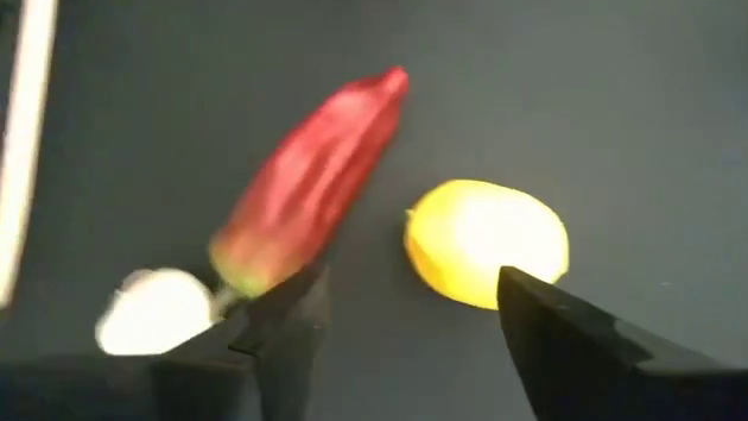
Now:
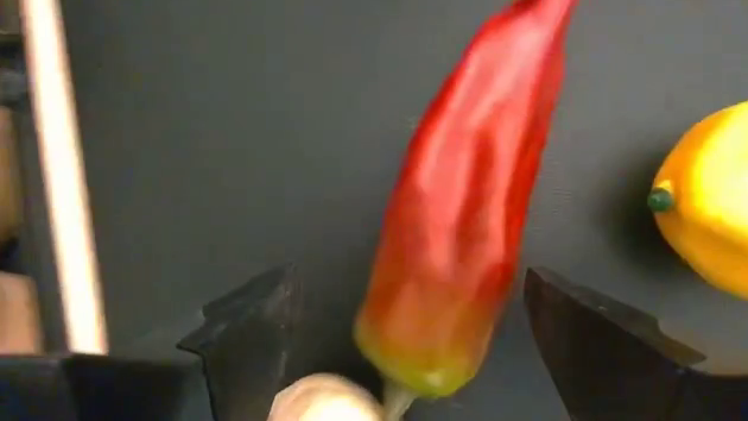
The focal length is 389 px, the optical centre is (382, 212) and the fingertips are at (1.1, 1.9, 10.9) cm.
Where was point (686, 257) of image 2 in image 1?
[412, 260]
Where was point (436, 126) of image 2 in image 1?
[296, 137]
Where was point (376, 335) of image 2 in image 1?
[222, 251]
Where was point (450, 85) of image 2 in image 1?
[311, 116]
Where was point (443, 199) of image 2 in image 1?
[287, 179]
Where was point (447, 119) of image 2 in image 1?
[303, 135]
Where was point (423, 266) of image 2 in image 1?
[262, 214]
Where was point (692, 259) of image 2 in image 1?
[414, 262]
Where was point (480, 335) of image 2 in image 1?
[285, 270]
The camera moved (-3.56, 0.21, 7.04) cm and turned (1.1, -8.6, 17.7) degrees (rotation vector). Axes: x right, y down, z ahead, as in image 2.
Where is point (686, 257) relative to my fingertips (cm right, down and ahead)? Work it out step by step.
Same point in image 1: (412, 260)
Lens distortion: small
Corrected for the turn = (412, 260) rotated by (-1.1, 8.6, -17.7) degrees = (486, 248)
Parallax in x = 486 - 686 = -200 px
Pixels from centre = 486 - 382 = 104 px
Depth = (focal length * move right - pixels from centre * move ahead) / parallax = (389 * (-3.56) - 104 * 7.04) / (-200) = (-1384.84 - 732.16) / (-200) = -2117 / (-200) = 10.6 cm
Right of the camera = (x - centre x) * depth / focal length = (686 - 382) * 10.6 / 389 = 8.3 cm
Down from the camera = (y - centre y) * depth / focal length = (257 - 212) * 10.6 / 389 = 1.2 cm
Offset = (right, down, depth) - fingertips = (8.3, 1.2, 10.6) - (1.1, 1.9, 10.9) = (7.2, -0.7, -0.3) cm
Between the fingers? no
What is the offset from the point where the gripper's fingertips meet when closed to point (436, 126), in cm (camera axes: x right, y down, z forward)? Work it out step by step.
Same point in image 1: (296, 137)
Lens distortion: small
Corrected for the turn = (296, 137) rotated by (-1.1, 8.6, -17.7) degrees = (338, 166)
Parallax in x = 338 - 436 = -98 px
Pixels from centre = 338 - 382 = -44 px
Depth = (focal length * move right - pixels from centre * move ahead) / parallax = (389 * (-3.56) - (-44) * 7.04) / (-98) = (-1384.84 - (-309.76)) / (-98) = -1075.08 / (-98) = 11.0 cm
Right of the camera = (x - centre x) * depth / focal length = (436 - 382) * 11.0 / 389 = 1.5 cm
Down from the camera = (y - centre y) * depth / focal length = (126 - 212) * 11.0 / 389 = -2.4 cm
Offset = (right, down, depth) - fingertips = (1.5, -2.4, 11.0) - (1.1, 1.9, 10.9) = (0.4, -4.3, 0.1) cm
Between the fingers? no
